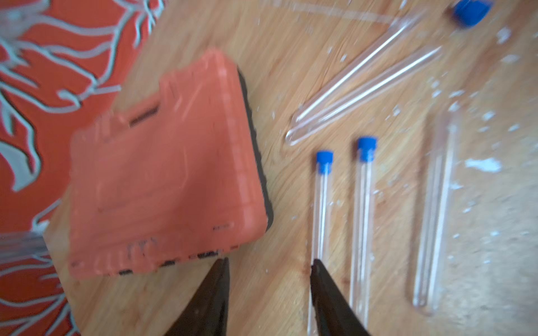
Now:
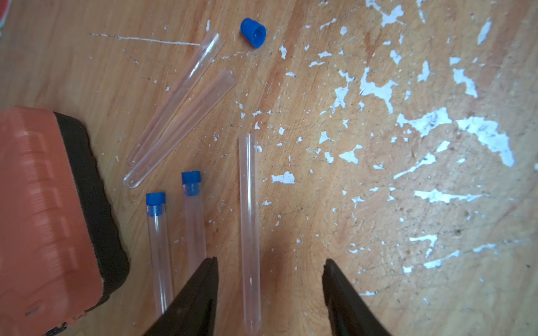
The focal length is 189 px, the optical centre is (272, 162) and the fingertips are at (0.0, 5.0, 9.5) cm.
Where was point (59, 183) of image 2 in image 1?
[241, 122]
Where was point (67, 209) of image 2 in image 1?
[246, 146]
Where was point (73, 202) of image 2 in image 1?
[248, 141]
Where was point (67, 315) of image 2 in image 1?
[251, 237]
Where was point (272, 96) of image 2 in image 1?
[480, 79]
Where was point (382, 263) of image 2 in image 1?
out of view
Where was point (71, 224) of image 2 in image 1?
[249, 160]
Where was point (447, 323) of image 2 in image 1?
out of view
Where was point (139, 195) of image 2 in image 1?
[293, 153]
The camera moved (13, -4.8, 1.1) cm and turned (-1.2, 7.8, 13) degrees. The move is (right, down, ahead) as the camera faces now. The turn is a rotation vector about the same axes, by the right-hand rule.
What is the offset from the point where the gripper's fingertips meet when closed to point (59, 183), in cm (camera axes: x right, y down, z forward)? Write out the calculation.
Match in image 1: (241, 122)
Lens distortion: small
Corrected for the turn = (241, 122) rotated by (1.2, -7.8, -13) degrees = (205, 128)
Shift in x = 205 − 59 = 146 px
Pixels from centre = 205 − 272 = -67 px
Depth = (focal length × move right − pixels from centre × move ahead) ÷ shift = (189 × 13 − (-67) × 1.1) ÷ 146 = (2457 − (-73.7)) ÷ 146 = 2530.7 ÷ 146 = 17.3 cm
Right of the camera ≈ -19.6 cm
Down from the camera ≈ 1.8 cm
Offset = (right, down, depth) − fingertips = (-19.6, 1.8, 17.3) − (0.0, 5.0, 9.5) = (-19.6, -3.2, 7.8) cm
Would the fingertips close on that exact spot? no
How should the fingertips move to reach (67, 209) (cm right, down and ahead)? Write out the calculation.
Match in image 1: (246, 146)
Lens distortion: small
Corrected for the turn = (246, 146) rotated by (1.2, -7.8, -13) degrees = (216, 151)
Shift in x = 216 − 67 = 149 px
Pixels from centre = 216 − 272 = -56 px
Depth = (focal length × move right − pixels from centre × move ahead) ÷ shift = (189 × 13 − (-56) × 1.1) ÷ 149 = (2457 − (-61.6)) ÷ 149 = 2518.6 ÷ 149 = 16.9 cm
Right of the camera ≈ -18.4 cm
Down from the camera ≈ 4.0 cm
Offset = (right, down, depth) − fingertips = (-18.4, 4.0, 16.9) − (0.0, 5.0, 9.5) = (-18.4, -1.0, 7.4) cm
Would the fingertips close on that exact spot? no
